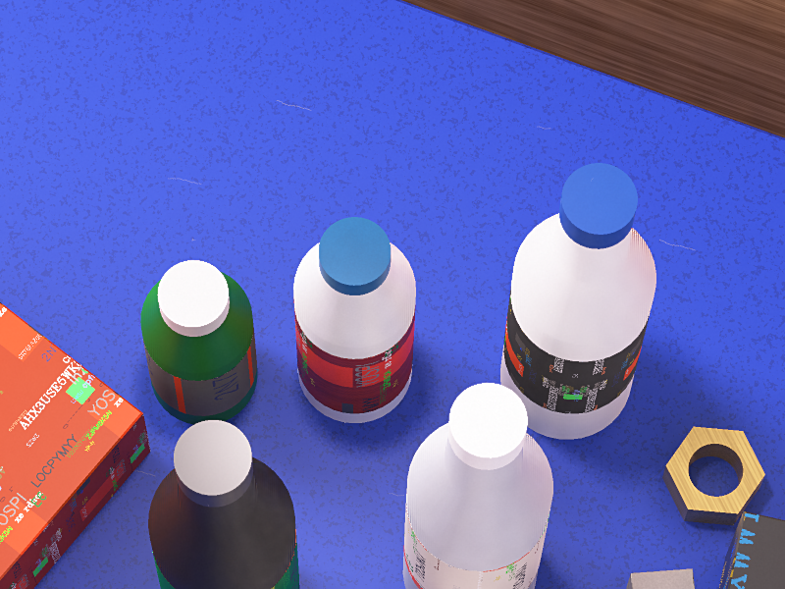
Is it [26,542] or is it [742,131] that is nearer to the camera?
[26,542]

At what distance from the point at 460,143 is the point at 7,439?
26.4 cm

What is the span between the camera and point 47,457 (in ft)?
4.922

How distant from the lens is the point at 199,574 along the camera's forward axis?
1394 mm

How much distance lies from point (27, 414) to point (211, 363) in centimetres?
8.5

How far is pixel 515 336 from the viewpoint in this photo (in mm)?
1482

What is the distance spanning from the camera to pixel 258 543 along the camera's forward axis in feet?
4.545

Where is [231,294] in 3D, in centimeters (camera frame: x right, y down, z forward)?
(-6.9, 0.0, 149.0)

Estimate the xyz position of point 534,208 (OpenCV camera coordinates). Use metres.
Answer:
(0.066, -0.040, 1.604)

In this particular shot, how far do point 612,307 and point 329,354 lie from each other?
134 mm

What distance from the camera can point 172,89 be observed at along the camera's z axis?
1622 mm

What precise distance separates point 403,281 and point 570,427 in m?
0.134

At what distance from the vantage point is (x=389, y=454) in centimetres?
156.5

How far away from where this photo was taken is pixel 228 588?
4.592ft

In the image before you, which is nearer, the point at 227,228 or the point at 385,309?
the point at 385,309

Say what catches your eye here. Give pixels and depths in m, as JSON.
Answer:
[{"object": "nut", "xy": [722, 449], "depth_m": 1.552}]

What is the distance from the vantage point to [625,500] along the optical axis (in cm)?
155.9

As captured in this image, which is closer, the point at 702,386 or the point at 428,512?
the point at 428,512
